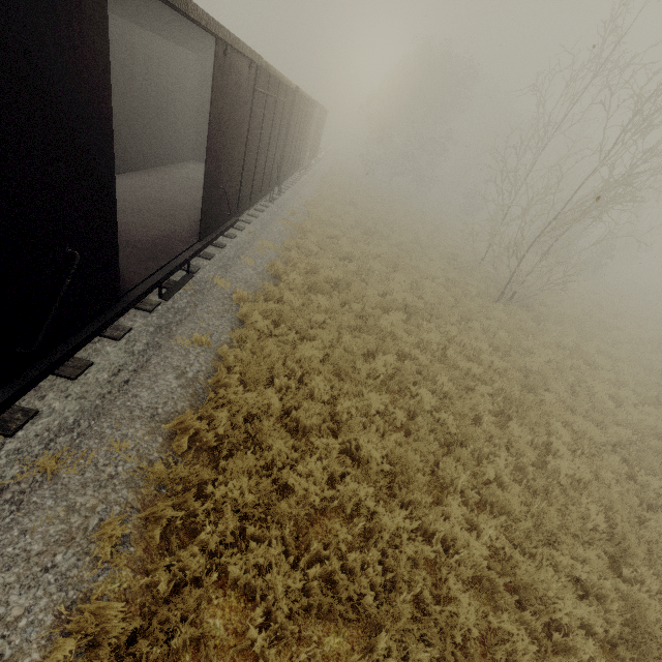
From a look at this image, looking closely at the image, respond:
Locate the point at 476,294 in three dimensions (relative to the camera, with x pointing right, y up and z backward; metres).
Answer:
(6.59, 1.66, -15.01)

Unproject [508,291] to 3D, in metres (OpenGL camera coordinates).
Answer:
(7.95, 1.78, -14.84)

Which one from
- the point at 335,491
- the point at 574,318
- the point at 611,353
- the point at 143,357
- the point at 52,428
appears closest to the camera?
the point at 52,428

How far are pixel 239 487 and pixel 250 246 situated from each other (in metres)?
8.67

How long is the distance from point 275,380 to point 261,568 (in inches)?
124

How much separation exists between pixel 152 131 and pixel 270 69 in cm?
426

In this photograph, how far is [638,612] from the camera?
181 inches

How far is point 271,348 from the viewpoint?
275 inches

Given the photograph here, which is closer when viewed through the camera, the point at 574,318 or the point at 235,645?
the point at 235,645

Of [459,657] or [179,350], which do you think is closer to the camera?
[459,657]

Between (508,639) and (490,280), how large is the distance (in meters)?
15.2

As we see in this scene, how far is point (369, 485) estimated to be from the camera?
17.2 ft

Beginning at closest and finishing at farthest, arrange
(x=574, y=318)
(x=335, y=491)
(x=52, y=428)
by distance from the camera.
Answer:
1. (x=52, y=428)
2. (x=335, y=491)
3. (x=574, y=318)

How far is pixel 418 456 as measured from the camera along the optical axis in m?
5.65

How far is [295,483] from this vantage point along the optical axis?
452 centimetres

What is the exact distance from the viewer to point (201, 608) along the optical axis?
3.65m

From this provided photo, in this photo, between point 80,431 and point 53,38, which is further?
point 80,431

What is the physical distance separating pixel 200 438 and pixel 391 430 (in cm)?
371

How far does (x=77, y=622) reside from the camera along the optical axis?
2912 millimetres

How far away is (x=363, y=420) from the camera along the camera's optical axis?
242 inches

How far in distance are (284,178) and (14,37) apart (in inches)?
566

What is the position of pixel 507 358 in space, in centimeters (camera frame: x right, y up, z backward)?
(538, -84, -1009)

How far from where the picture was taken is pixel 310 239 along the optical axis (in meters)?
14.0
